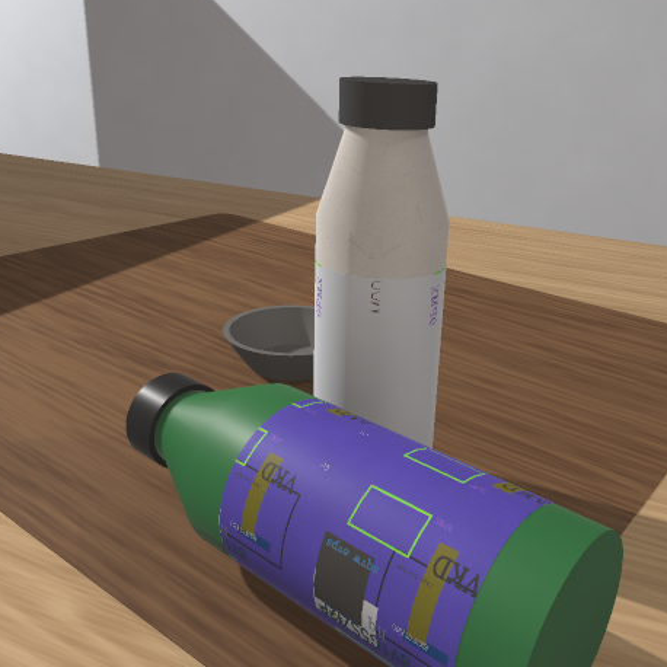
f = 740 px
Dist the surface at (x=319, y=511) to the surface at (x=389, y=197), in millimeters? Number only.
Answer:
93
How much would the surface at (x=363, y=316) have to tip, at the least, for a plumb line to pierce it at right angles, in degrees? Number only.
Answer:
90
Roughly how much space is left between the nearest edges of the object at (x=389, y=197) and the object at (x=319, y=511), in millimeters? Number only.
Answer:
4
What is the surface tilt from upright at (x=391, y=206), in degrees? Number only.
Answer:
17
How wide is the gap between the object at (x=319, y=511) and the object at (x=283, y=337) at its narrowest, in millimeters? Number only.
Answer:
63
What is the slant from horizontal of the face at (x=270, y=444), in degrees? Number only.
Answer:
32
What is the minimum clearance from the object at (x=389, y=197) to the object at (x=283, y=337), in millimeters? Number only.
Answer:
50
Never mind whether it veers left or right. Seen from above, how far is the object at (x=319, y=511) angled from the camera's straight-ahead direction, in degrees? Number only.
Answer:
47
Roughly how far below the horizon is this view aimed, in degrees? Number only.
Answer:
22
